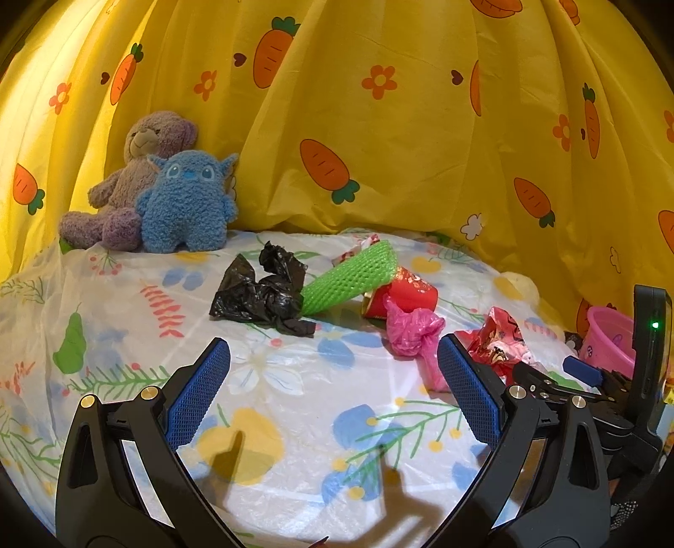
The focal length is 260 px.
Along the camera's viewing axis, the crumpled black plastic bag at [261, 295] is 27 cm out.
Along the camera's viewing axis, the surface at [228, 164] is 44 cm out.
Along the camera's viewing axis, the surface at [410, 248] is 53 cm out.
